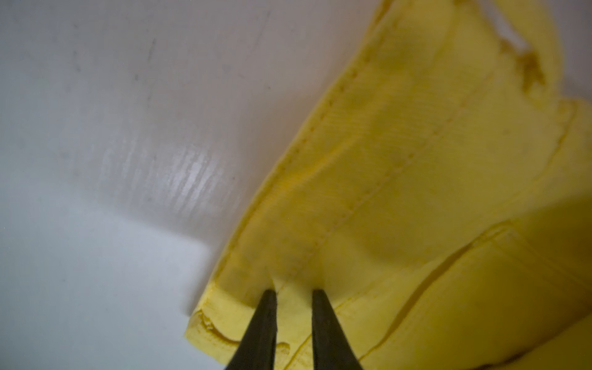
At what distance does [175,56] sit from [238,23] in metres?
0.023

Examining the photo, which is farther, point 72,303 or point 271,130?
point 72,303

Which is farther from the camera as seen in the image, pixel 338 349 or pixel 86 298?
pixel 86 298

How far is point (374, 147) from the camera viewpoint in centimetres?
7.8

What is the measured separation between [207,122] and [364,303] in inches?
4.28

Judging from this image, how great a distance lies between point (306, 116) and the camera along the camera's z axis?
0.265ft

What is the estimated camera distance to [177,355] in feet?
0.413

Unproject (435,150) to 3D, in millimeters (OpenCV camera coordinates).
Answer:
(53, -12, 78)

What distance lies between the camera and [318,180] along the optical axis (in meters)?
0.082

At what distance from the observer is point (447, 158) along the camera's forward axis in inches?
3.13

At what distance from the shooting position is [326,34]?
0.233 feet

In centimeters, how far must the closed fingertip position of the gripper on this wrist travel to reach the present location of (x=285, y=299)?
0.7

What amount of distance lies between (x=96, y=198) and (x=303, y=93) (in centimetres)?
9.1

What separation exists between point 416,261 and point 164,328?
0.456 feet

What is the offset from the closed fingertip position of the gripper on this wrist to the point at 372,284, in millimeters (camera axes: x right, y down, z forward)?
(37, -5, 5)

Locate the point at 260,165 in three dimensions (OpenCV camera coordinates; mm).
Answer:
(-15, -7, 86)

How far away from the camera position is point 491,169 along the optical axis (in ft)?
0.272

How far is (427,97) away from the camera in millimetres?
72

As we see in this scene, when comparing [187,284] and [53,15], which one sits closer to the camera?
[53,15]

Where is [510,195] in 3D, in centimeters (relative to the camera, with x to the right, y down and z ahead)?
(9.2, 0.5, 8.8)

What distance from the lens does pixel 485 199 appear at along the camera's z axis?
0.290 ft

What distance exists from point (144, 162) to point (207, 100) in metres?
0.034

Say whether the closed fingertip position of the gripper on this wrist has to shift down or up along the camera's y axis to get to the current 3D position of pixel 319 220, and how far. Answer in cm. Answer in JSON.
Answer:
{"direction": "up", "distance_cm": 3.6}

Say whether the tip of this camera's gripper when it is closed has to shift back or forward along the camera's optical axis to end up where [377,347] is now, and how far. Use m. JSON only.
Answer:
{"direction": "forward", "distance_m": 0.030}

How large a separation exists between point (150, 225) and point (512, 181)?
0.510 ft
